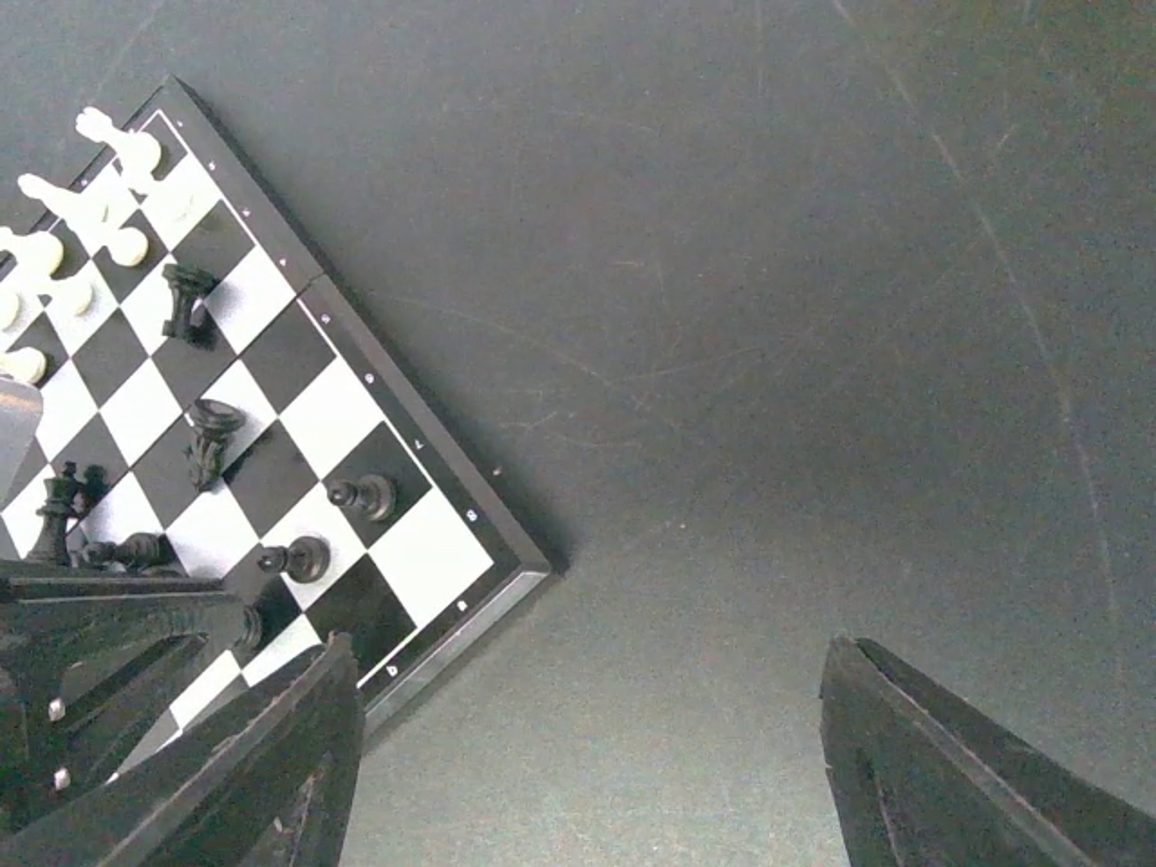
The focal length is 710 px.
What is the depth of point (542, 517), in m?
0.23
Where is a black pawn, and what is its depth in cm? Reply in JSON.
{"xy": [302, 560], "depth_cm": 23.6}
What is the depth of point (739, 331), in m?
0.22
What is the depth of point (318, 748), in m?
0.08
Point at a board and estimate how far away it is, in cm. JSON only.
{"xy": [419, 582], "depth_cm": 22.5}
